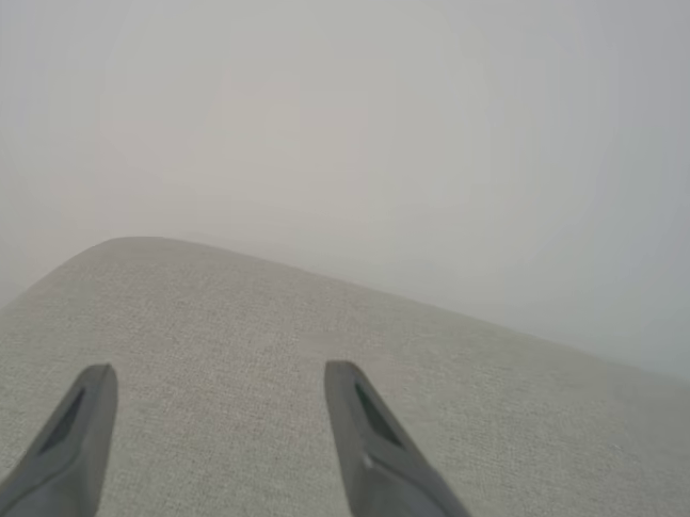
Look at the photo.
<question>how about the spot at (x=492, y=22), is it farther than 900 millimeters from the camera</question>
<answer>no</answer>
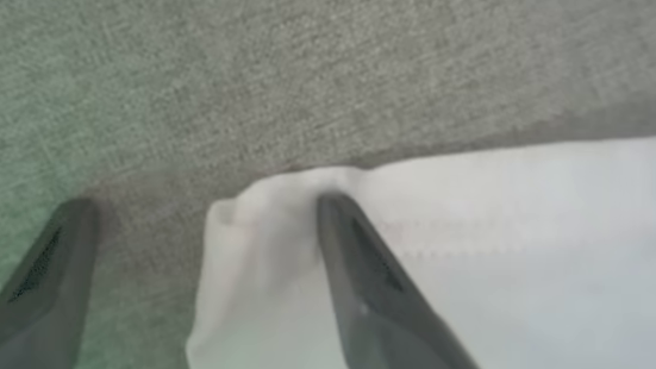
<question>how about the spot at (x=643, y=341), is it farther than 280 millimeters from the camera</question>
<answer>no</answer>
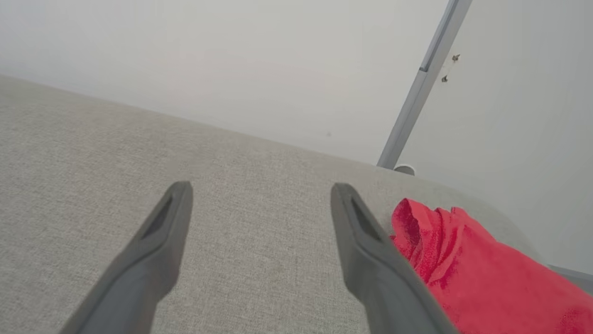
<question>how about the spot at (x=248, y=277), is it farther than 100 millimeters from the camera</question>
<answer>yes</answer>
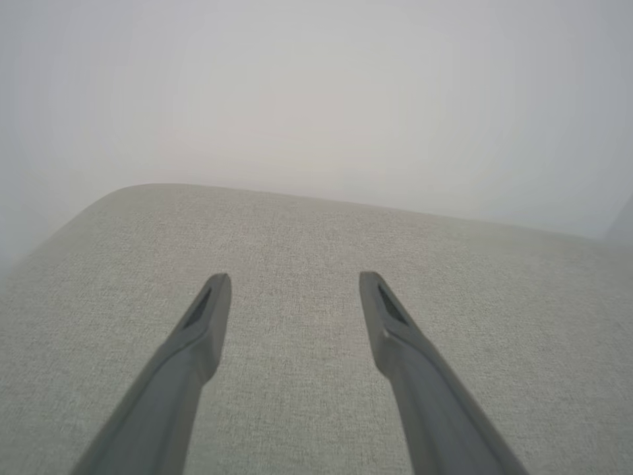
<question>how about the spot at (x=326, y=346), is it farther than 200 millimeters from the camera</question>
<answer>yes</answer>
